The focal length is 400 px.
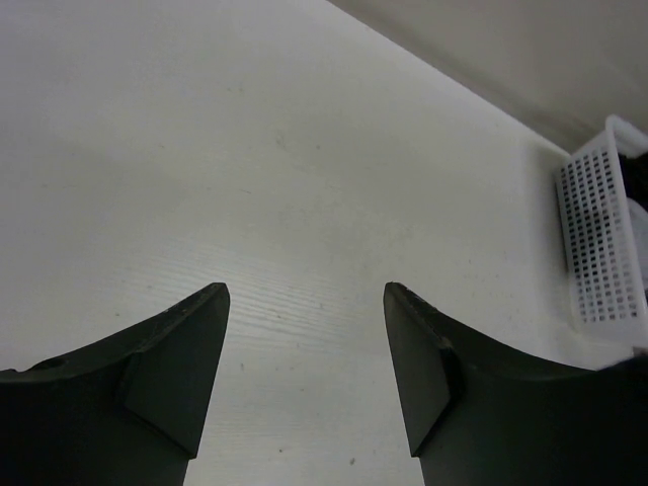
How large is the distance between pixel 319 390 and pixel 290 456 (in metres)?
0.056

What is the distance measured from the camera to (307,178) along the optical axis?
38.5cm

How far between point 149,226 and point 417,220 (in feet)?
0.942

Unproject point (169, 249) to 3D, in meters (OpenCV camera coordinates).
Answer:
(-0.113, 0.001, 0.302)

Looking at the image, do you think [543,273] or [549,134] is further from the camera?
[549,134]

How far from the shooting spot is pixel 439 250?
460 mm

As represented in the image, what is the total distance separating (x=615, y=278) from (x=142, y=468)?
0.613 meters

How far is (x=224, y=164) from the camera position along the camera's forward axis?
0.342 metres

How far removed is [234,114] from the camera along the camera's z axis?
36.0 centimetres

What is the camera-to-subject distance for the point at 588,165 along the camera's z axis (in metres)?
0.580

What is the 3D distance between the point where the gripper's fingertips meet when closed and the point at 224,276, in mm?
183

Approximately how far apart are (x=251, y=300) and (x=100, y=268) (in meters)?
0.114

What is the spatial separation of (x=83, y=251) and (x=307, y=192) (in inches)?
7.72

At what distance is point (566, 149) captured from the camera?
0.692 m

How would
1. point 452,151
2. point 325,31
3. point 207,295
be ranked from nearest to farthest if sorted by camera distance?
point 207,295, point 325,31, point 452,151

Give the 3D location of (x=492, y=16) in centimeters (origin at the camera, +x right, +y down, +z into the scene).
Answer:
(21.6, -28.5, 48.0)

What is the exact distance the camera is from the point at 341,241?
388 millimetres

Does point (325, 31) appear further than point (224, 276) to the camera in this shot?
Yes

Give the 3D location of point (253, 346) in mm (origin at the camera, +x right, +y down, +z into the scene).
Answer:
(-51, 79, 318)

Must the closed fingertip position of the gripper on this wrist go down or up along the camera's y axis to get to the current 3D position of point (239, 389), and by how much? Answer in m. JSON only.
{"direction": "down", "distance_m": 0.092}

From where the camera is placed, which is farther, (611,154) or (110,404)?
(611,154)

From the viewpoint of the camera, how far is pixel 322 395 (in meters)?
0.339

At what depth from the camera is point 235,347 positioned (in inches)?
12.22

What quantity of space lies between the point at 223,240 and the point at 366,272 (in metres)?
0.147

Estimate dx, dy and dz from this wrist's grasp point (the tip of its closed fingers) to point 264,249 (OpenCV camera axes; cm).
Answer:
(-4.0, -1.6, 19.4)

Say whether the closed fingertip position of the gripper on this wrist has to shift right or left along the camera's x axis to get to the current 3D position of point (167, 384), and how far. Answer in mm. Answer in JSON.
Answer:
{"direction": "left", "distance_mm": 30}

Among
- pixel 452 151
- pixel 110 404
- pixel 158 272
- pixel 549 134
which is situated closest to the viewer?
pixel 110 404
